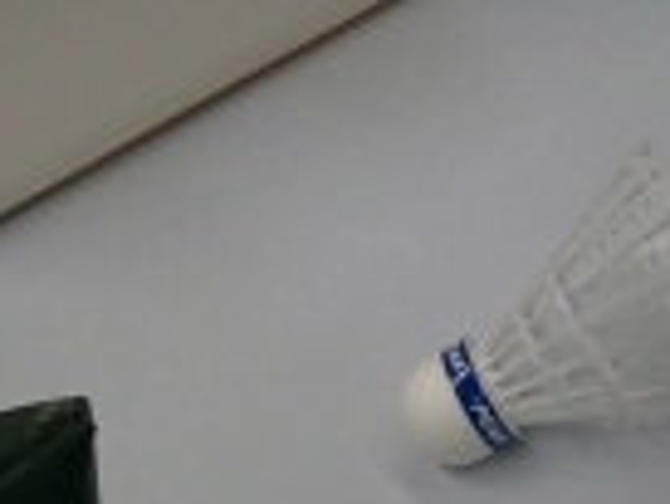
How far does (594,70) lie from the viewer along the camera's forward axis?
34.4 centimetres

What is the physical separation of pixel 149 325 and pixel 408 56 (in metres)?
0.138

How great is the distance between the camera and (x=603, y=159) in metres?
0.308

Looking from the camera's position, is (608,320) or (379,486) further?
(379,486)

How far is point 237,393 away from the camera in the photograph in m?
0.277

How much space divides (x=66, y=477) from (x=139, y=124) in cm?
29.3

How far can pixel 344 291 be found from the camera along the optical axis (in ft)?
0.971

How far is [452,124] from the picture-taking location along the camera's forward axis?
34.2cm

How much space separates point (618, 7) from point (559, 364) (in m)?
0.196

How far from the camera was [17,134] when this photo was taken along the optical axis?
35.0cm

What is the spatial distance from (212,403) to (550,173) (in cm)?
11.7

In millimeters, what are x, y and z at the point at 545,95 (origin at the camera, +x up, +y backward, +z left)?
(50, -341, -68)

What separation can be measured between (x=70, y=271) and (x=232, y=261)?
52mm

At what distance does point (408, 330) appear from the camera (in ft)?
0.907

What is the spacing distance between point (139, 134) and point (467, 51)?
114mm

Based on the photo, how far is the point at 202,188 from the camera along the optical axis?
13.88 inches

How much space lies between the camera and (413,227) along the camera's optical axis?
30.9 cm

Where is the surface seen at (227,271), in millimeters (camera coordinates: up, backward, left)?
(-6, -317, 29)

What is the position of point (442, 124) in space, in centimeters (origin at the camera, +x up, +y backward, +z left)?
(4.0, -34.3, -3.6)
